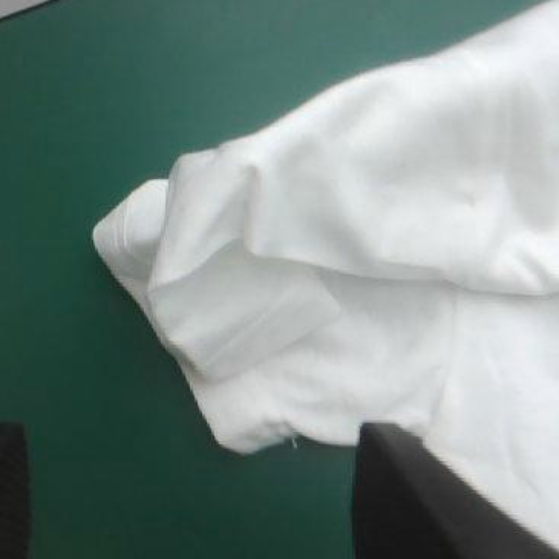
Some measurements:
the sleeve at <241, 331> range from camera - 10in
